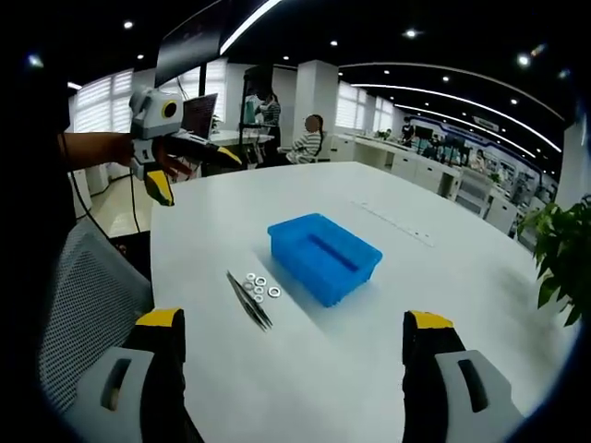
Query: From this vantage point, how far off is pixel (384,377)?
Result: 16.3 cm
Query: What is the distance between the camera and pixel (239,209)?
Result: 50.2 cm
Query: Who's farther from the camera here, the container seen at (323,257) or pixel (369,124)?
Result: pixel (369,124)
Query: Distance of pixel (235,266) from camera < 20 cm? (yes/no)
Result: no
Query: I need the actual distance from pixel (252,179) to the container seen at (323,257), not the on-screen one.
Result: 48.6 cm
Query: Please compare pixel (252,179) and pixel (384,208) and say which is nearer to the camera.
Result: pixel (384,208)
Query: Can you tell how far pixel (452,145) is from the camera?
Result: 327.1 cm
